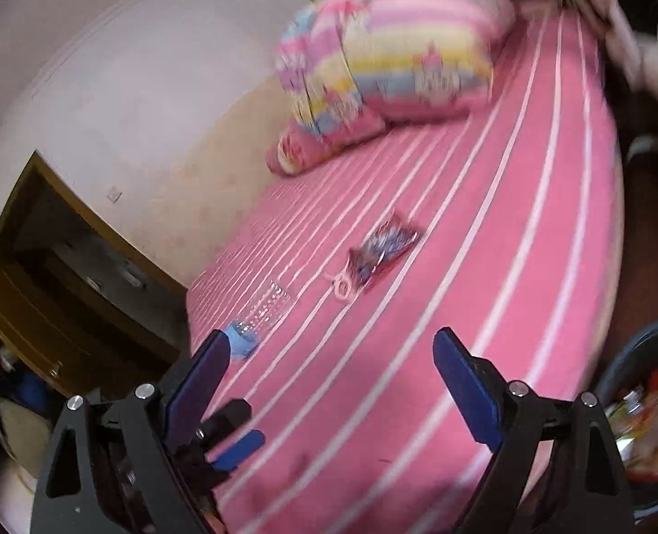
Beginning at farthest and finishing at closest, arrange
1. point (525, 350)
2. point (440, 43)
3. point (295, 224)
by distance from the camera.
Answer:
point (295, 224), point (440, 43), point (525, 350)

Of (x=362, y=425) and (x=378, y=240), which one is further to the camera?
(x=378, y=240)

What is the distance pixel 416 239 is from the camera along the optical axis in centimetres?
35.6

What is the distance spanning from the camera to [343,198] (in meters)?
0.652

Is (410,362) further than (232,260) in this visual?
No

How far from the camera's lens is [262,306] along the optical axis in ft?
1.894

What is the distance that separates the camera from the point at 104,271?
9.116 feet

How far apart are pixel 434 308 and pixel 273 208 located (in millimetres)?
953

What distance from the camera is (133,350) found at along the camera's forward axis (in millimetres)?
2382

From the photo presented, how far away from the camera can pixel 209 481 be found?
0.612ft

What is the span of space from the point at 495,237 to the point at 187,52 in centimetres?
219.5

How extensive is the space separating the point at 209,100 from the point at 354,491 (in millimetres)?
2067

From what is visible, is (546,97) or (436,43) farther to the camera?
(436,43)

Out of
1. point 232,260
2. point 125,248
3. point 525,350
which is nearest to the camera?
point 525,350

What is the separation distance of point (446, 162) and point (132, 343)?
3.188m

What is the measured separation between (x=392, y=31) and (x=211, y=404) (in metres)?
0.826

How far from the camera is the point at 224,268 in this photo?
3.571 feet

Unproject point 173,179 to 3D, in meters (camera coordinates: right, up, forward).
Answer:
(-0.993, 0.549, 1.537)

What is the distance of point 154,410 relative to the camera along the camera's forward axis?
6.4cm

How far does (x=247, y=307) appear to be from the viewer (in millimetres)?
637

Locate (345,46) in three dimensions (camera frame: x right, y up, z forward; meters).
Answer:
(0.037, 0.507, 0.501)

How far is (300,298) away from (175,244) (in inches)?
57.90

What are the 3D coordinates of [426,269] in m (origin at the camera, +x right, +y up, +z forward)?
(0.115, -0.003, 0.316)
